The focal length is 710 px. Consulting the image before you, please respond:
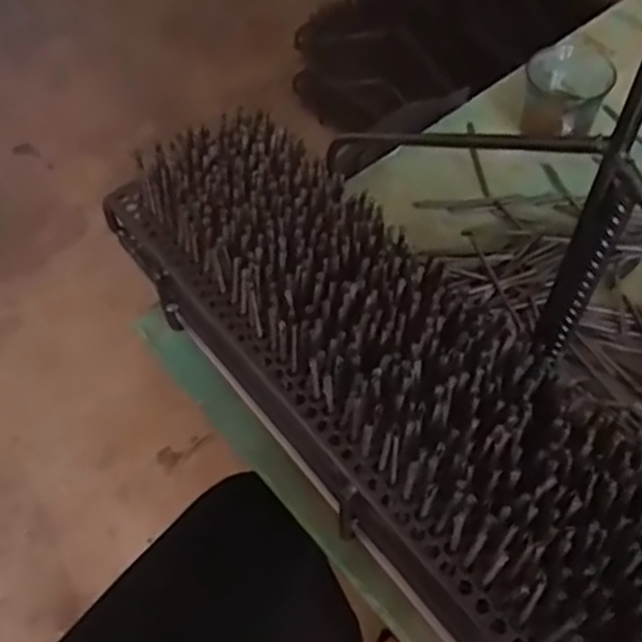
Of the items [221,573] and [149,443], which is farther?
[149,443]

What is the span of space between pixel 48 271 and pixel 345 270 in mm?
1151

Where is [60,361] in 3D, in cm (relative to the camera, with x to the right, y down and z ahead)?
(-47.3, 7.4, 128.2)

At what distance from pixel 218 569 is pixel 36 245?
1.118 meters

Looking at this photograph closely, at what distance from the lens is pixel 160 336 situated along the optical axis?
56.3 cm

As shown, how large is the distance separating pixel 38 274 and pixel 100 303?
169 mm

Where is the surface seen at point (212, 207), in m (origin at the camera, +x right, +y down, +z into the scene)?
(-0.073, -0.077, 0.476)

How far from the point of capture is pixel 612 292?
570 mm

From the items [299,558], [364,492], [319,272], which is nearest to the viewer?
[364,492]

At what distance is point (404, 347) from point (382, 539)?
0.357 ft

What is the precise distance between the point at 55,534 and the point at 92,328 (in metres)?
0.386

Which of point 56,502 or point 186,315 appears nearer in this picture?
point 186,315

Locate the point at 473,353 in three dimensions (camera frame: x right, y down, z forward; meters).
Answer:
(0.087, 0.018, 0.399)

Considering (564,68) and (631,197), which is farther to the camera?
(564,68)

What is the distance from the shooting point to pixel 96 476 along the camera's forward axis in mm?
1151

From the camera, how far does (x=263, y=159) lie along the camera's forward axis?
19.93 inches

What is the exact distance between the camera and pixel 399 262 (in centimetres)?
44.1

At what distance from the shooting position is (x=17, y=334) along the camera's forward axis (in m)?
1.351

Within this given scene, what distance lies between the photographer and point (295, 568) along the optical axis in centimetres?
65.7

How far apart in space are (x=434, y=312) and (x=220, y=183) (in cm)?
18.0

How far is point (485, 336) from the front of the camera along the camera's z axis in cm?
40.6

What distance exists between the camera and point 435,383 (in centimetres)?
39.0

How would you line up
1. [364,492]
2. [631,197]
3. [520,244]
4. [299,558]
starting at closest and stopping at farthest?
[631,197] → [364,492] → [520,244] → [299,558]
